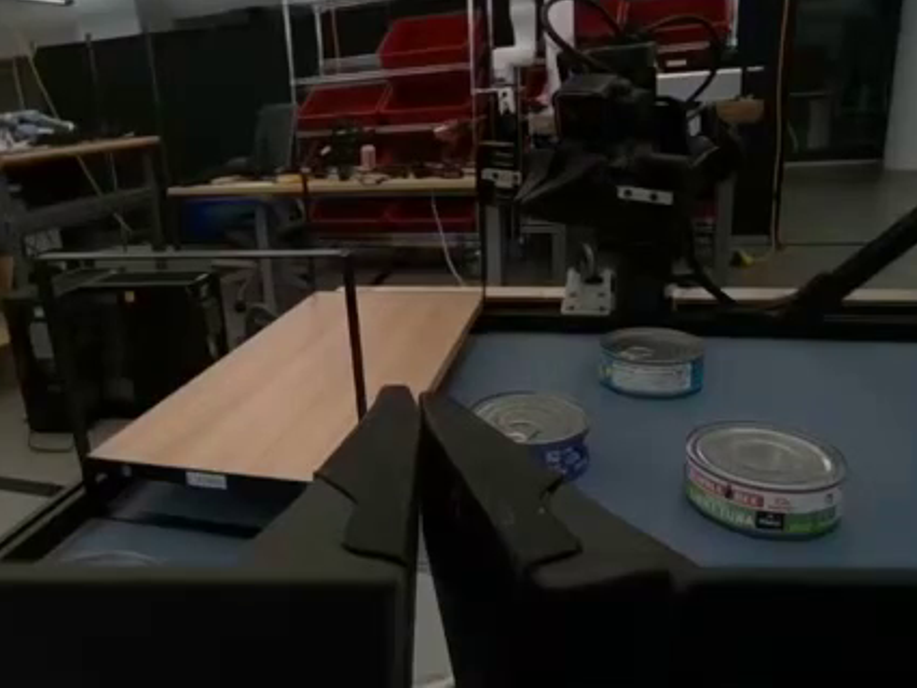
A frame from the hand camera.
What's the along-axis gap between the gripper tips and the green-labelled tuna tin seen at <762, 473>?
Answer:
9.4 in
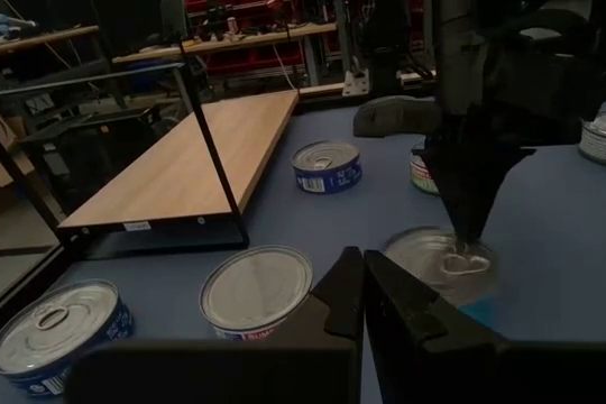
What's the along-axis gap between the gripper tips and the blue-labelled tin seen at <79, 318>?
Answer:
5.1 in
